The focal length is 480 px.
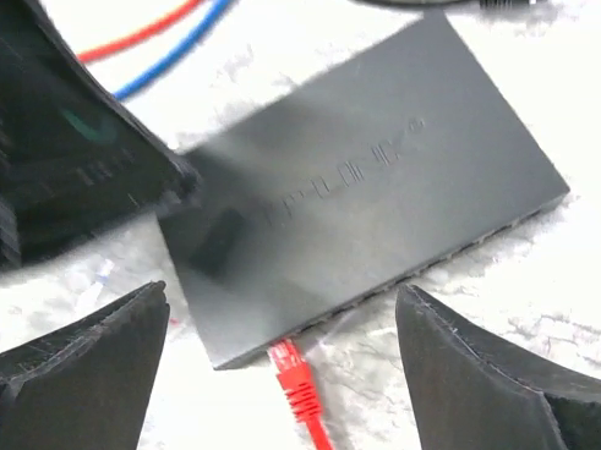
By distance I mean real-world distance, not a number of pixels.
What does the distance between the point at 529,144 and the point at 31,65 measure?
0.174 meters

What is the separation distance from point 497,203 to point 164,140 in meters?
0.175

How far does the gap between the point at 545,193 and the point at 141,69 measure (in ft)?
0.741

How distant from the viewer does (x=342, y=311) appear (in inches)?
8.13

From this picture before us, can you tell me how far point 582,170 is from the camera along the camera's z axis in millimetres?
207

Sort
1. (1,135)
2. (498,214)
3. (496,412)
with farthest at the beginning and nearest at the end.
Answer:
(498,214) → (1,135) → (496,412)

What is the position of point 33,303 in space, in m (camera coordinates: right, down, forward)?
(-0.146, 0.043, 0.260)

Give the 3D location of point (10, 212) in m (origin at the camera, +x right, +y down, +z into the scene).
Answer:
(-0.078, -0.003, 0.127)

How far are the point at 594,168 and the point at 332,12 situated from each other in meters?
0.150

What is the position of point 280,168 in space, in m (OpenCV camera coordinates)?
(-0.009, -0.025, 0.215)

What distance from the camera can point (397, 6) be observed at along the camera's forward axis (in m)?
0.251

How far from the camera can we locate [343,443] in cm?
20.2

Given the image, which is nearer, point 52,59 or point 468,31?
point 52,59

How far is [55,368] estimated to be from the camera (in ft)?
0.272

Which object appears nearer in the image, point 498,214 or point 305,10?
point 498,214

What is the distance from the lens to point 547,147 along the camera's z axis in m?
0.213

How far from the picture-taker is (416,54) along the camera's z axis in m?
0.213

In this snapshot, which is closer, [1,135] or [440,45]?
[1,135]

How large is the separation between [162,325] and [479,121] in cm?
14.6

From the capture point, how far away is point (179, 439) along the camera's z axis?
0.722ft

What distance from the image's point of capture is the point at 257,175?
217 mm

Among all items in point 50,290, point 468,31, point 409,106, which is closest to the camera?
point 409,106

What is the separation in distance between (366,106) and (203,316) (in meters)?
0.115
